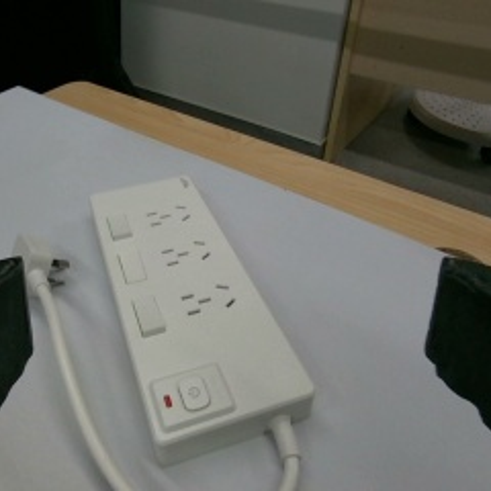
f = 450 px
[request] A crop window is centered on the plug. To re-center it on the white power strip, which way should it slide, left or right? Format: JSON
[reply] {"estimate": "right"}
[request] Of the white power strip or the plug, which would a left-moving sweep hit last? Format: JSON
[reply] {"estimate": "the plug"}
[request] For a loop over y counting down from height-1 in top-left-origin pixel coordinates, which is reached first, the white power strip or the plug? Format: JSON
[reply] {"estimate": "the white power strip"}
